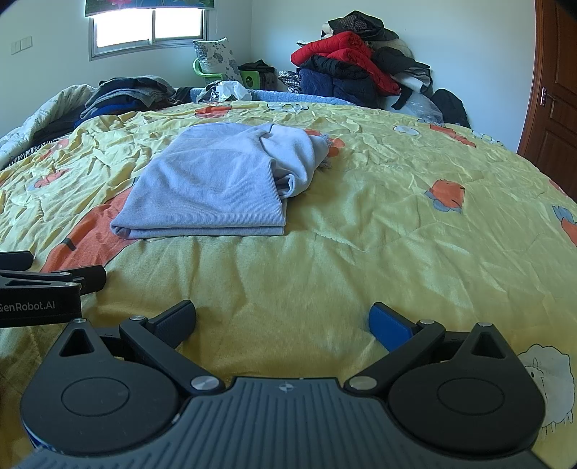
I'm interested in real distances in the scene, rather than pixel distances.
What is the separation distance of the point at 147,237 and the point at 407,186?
0.270 meters

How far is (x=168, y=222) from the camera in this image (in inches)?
7.67

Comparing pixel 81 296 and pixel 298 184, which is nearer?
pixel 81 296

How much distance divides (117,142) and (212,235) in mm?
363

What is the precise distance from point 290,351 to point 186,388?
83 mm

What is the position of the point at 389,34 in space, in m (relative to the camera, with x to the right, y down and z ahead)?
(0.713, -1.393, 1.316)

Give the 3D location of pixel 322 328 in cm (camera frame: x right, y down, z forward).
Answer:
(2.1, 4.8, 13.9)

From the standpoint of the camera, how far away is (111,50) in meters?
1.358

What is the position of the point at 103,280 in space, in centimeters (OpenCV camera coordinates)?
(-12.6, 2.8, 15.6)

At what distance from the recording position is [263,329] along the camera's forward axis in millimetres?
139

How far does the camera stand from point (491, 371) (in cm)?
4.9

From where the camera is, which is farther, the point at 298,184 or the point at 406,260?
the point at 298,184

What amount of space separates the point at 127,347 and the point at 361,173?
0.946ft

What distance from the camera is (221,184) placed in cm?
23.4

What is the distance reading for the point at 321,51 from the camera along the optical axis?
1330 millimetres

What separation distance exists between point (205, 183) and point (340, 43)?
1500 millimetres

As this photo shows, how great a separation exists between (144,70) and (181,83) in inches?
14.59

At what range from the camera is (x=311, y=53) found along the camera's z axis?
140.0 cm

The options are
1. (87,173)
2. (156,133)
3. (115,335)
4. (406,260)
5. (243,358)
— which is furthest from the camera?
(156,133)

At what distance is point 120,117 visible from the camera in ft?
1.858

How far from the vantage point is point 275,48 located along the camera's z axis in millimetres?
2163

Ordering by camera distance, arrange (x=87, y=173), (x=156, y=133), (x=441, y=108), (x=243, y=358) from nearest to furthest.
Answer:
(x=243, y=358) → (x=87, y=173) → (x=156, y=133) → (x=441, y=108)
